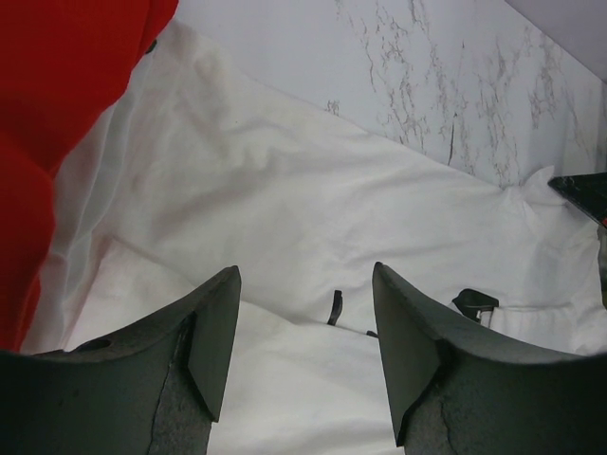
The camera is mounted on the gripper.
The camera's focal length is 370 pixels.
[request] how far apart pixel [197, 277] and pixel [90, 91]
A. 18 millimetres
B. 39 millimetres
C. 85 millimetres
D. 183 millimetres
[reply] D. 183 millimetres
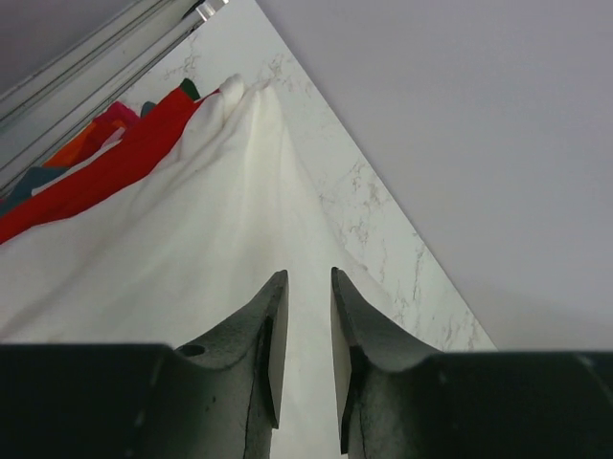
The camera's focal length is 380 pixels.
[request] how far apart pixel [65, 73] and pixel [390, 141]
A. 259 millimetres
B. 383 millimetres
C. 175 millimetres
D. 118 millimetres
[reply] B. 383 millimetres
